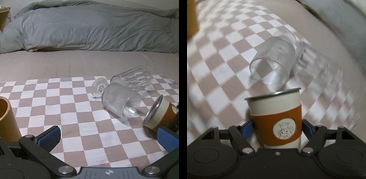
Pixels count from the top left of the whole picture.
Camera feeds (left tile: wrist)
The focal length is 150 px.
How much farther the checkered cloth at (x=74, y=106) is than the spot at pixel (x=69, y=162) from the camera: 14 cm.
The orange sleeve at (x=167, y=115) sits 26 cm from the camera.
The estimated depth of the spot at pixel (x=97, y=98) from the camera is 41 cm.
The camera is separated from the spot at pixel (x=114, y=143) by 28 cm.
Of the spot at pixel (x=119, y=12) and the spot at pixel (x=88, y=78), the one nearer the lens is the spot at pixel (x=88, y=78).
